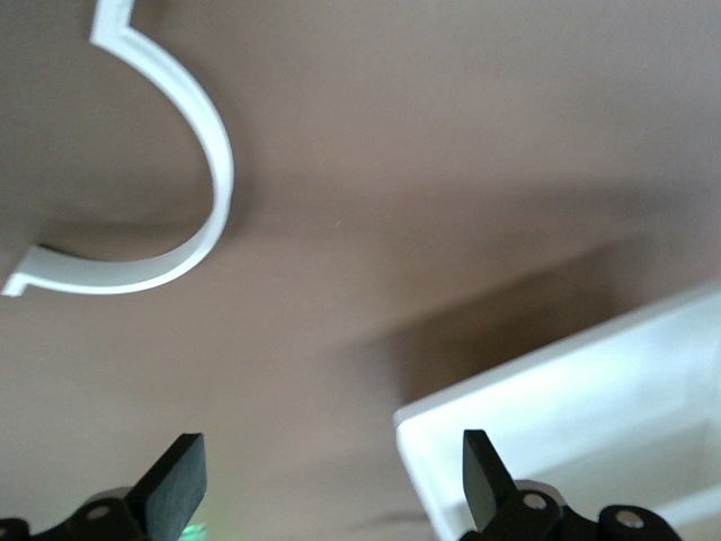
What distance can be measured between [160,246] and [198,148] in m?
0.075

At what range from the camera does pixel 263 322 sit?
343 mm

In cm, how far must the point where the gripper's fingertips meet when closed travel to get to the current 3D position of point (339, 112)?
18.1

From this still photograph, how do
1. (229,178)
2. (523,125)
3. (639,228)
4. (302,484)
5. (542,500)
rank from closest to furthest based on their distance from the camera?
1. (542,500)
2. (229,178)
3. (523,125)
4. (639,228)
5. (302,484)

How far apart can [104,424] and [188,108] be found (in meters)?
0.307

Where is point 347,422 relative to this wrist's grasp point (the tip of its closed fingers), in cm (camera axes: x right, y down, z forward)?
(-0.7, 8.8, 28.2)

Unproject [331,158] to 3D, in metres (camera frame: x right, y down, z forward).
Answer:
(-0.020, -0.072, 0.270)

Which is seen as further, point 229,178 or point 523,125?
point 523,125

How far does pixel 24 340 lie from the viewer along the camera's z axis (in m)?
0.315

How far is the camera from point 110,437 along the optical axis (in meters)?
0.398

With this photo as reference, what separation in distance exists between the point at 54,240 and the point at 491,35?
290mm

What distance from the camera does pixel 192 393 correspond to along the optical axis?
0.379 metres

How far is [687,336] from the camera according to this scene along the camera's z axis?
353 mm

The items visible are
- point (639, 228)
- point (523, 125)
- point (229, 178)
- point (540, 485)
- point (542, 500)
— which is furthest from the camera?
point (639, 228)

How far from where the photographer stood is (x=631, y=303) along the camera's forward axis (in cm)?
40.6

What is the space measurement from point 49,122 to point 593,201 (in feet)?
1.157

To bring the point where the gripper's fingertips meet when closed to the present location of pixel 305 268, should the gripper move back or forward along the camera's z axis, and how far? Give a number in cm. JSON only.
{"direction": "forward", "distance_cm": 15.4}

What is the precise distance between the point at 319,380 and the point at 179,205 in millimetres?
202

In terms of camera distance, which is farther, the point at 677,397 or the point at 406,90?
the point at 677,397

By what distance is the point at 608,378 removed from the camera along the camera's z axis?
0.369 meters

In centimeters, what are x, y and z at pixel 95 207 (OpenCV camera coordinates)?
(-16.3, -4.1, 26.3)

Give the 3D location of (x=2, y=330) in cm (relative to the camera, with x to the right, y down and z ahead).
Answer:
(-25.5, 3.9, 30.6)

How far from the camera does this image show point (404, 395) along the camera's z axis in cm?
43.4

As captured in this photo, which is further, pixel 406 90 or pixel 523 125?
pixel 523 125

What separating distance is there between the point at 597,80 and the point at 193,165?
9.92 inches

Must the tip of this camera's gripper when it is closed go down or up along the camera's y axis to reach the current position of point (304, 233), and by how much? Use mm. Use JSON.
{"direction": "up", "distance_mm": 91}

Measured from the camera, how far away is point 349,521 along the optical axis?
58.5cm
